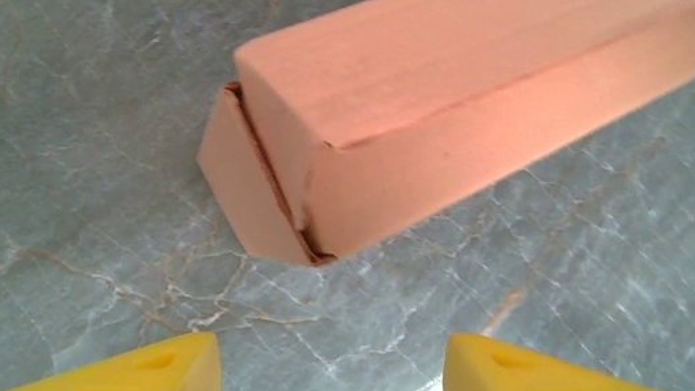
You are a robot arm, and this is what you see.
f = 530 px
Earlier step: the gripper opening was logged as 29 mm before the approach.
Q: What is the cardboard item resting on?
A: A grey marble-look surface
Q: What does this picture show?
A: A long pinkish-orange cardboard box with a slightly open end flap lies on a grey veined surface, with two yellow gripper fingers at the bottom edge.
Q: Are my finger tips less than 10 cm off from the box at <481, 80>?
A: yes
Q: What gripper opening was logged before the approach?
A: The logged gripper opening was 29 mm.
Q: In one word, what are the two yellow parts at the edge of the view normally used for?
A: Gripping
